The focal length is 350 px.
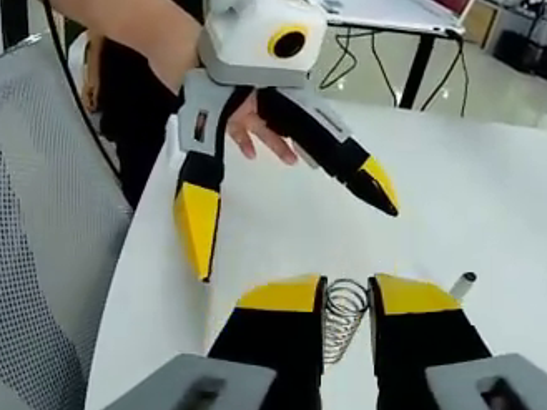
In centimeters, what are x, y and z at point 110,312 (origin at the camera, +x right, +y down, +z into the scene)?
(-12.7, 8.8, 24.5)

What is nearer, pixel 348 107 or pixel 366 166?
pixel 366 166

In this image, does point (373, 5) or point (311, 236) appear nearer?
point (311, 236)

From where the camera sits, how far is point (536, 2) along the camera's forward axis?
3.366 metres

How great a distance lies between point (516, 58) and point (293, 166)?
5052mm

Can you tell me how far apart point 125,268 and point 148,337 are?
0.226ft

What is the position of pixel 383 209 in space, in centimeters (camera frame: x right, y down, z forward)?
(8.2, 0.5, 25.9)

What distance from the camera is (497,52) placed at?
3.871m

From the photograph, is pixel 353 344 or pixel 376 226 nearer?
pixel 353 344

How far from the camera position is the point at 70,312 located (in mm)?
230

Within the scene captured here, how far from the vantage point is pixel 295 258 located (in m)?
0.317

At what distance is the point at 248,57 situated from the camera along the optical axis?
0.205 metres

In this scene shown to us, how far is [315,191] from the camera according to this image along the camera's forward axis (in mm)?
392

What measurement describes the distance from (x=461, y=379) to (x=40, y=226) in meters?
0.259

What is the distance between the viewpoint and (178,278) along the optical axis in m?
0.282

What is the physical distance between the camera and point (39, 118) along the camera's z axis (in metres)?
0.215

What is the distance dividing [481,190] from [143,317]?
1.453 feet
